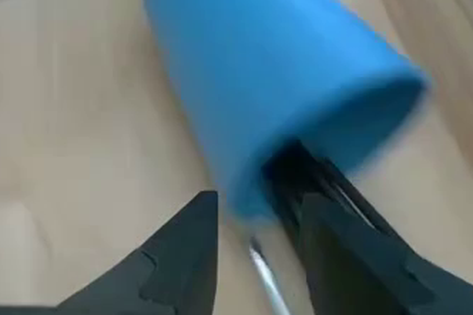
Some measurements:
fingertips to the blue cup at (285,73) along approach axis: 0.042 m.
